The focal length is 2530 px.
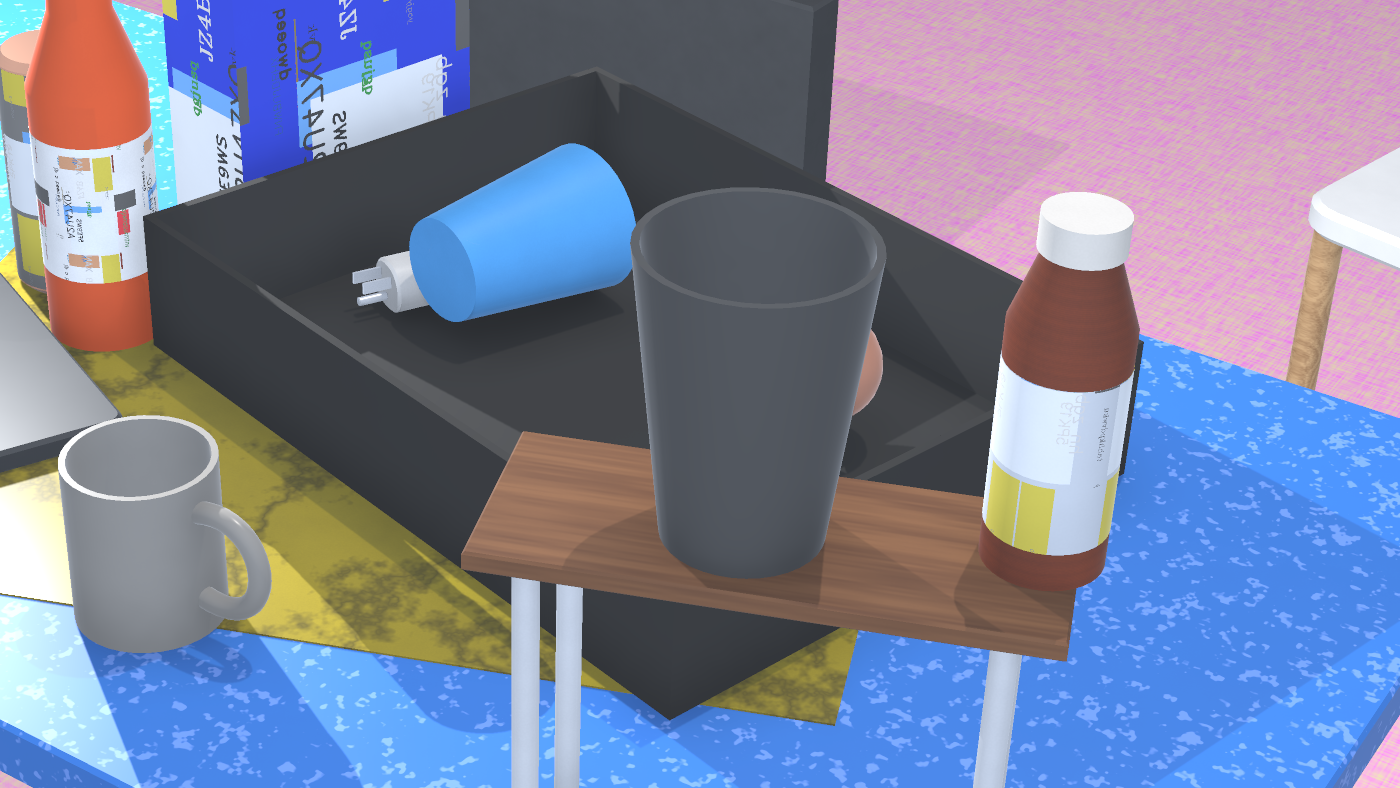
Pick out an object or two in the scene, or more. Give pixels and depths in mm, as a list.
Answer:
- bottle [1062,400]: 825 mm
- cup [751,369]: 809 mm

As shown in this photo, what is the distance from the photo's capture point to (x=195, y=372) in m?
1.284

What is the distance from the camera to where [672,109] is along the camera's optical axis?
4.600 ft

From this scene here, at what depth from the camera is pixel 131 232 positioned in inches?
50.18

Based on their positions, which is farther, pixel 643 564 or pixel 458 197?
pixel 458 197

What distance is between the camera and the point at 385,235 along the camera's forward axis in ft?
4.537

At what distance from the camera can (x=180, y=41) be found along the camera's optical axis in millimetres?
1321

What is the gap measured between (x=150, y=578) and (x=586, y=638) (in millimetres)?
187

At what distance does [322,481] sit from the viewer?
1.207 metres

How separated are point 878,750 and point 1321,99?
2.700m

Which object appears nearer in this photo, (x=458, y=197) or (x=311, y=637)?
(x=311, y=637)

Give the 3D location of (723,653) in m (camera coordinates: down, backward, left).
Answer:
(0.110, -1.070, -0.010)

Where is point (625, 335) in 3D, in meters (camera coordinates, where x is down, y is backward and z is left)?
(-0.031, -1.331, 0.039)

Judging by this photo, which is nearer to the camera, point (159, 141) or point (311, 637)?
point (311, 637)

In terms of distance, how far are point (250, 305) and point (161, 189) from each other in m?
0.272

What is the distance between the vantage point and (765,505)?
2.770 ft

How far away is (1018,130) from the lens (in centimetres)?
344.2

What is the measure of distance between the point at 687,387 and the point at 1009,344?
0.107m
